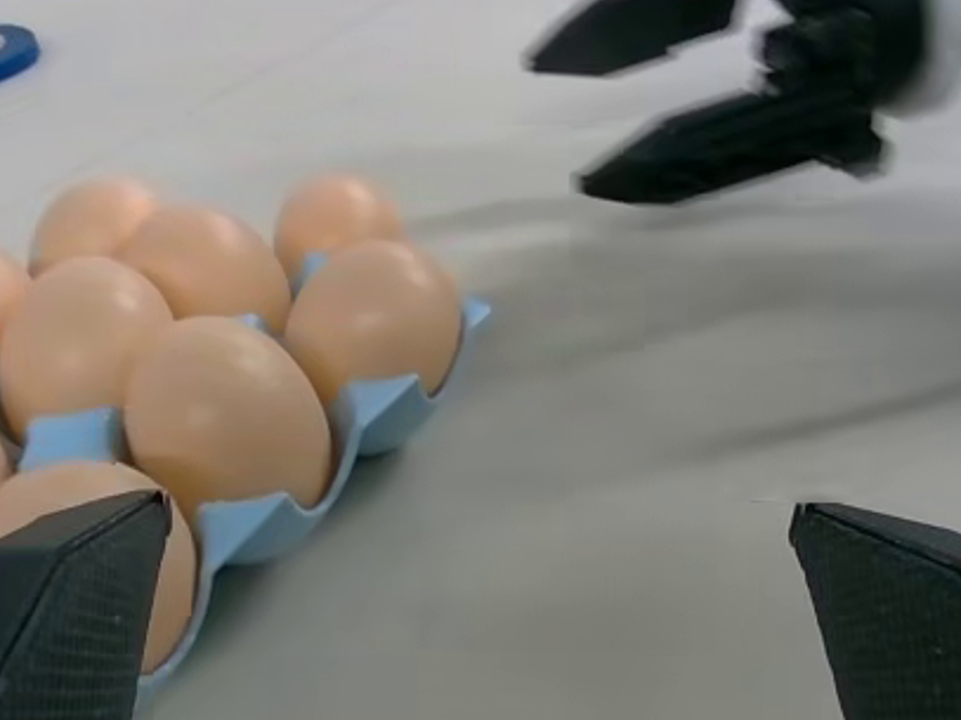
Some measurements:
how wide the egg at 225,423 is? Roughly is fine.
4 centimetres.
